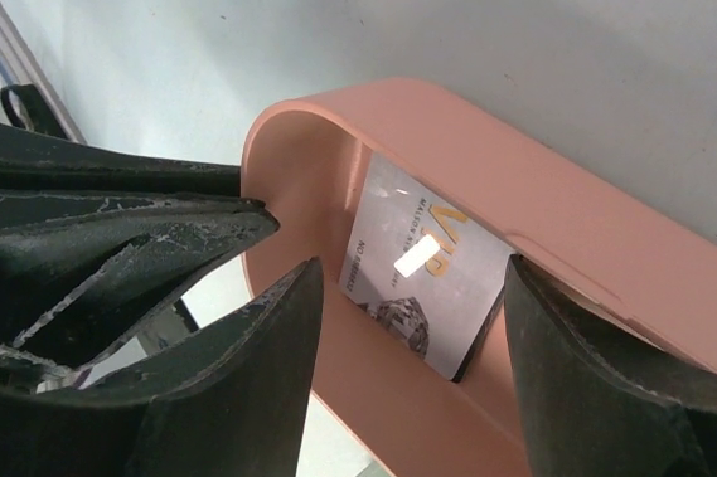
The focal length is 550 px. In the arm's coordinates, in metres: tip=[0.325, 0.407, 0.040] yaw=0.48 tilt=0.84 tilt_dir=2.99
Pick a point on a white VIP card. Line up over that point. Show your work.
White VIP card: pixel (422, 274)
Spot straight below the gripper: (445, 251)
Error right in the picture ≈ -0.009 m
Error up in the picture ≈ -0.012 m
Picture right, in the arm's axes = (cos(yaw), sin(yaw)) = (cos(0.48), sin(0.48)) = (0.887, 0.462)
Picture up, in the arm's axes = (-sin(yaw), cos(yaw)) = (-0.462, 0.887)
Move = error right × picture right + error up × picture up = -0.009 × (0.887, 0.462) + (-0.012) × (-0.462, 0.887) = (-0.002, -0.015) m
Target = tip + move = (0.325, 0.407) + (-0.002, -0.015) = (0.323, 0.392) m
Length of the move = √((-0.002)² + (-0.015)²) = 0.015 m
Already lined up (within 0.02 m)? 0.015 < 0.02, so yes
